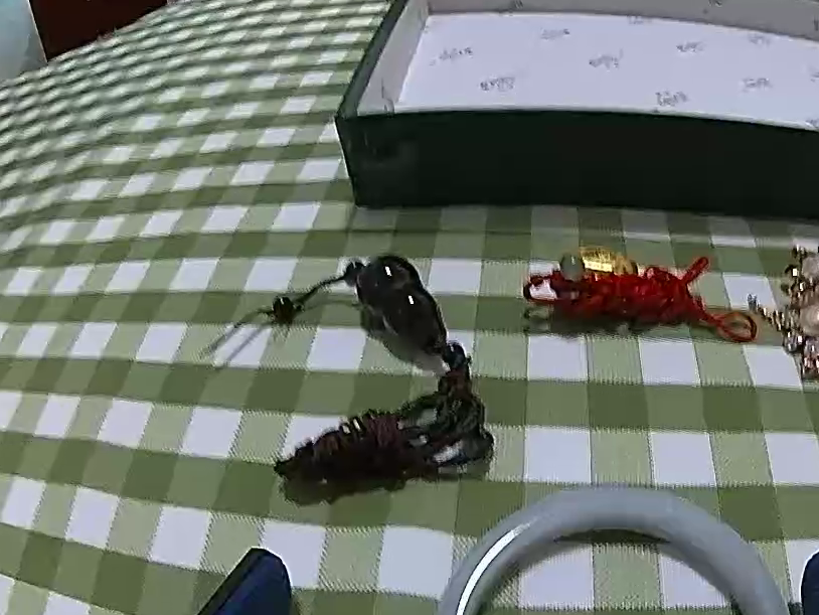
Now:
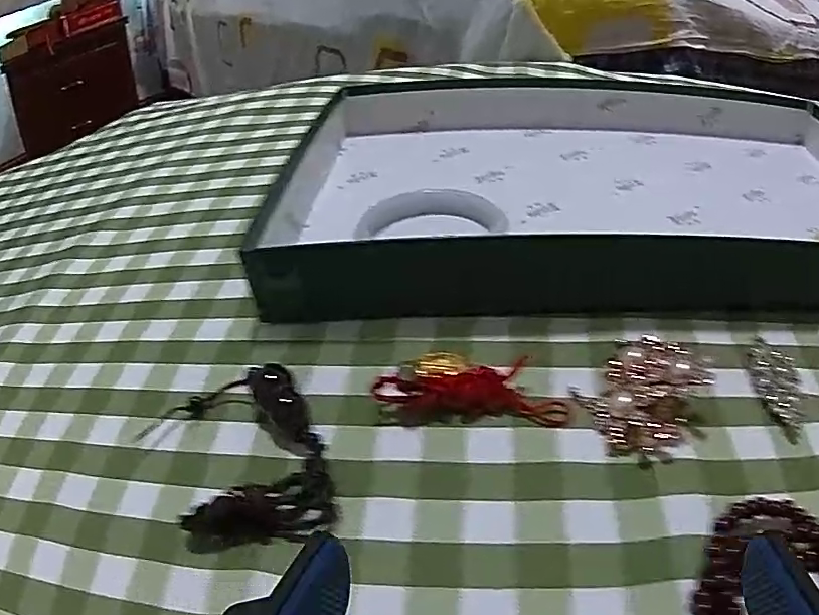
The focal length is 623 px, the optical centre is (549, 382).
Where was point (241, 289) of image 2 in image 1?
[329, 169]
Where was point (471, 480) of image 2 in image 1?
[652, 405]
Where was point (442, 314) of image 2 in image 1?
[580, 203]
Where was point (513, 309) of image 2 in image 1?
[659, 204]
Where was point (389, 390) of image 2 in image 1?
[541, 289]
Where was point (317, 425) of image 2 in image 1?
[452, 332]
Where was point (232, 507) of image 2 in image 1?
[344, 443]
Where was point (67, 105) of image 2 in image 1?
[93, 15]
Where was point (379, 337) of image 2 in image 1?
[511, 227]
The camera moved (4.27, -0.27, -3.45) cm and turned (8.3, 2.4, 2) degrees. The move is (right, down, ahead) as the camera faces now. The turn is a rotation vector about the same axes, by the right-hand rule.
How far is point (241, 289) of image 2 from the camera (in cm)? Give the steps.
Match in image 1: (329, 169)
Lens distortion: too large to triangulate
Depth by eye ≈ 24.8 cm
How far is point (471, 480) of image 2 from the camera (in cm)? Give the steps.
Match in image 1: (652, 405)
Lens distortion: small
Corrected for the turn = (652, 405) rotated by (-8.3, -2.4, -2) degrees = (629, 493)
Disparity in x = 629 − 471 = 158 px
Pixels from centre = 629 − 549 = 80 px
Depth = (focal length × move right − pixels from centre × move ahead) / disparity = (623 × 4.27 − 80 × (-3.45)) / 158 = (2660.21 − (-276)) / 158 = 2936.21 / 158 = 18.6 cm
